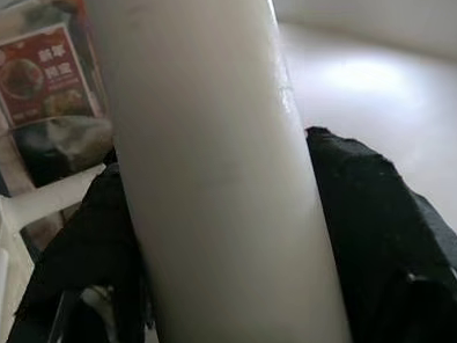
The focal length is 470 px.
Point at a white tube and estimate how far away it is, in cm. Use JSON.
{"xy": [228, 216], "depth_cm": 6.2}
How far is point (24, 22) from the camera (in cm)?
101.4
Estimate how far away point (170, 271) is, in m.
0.063
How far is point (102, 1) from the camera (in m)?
0.069
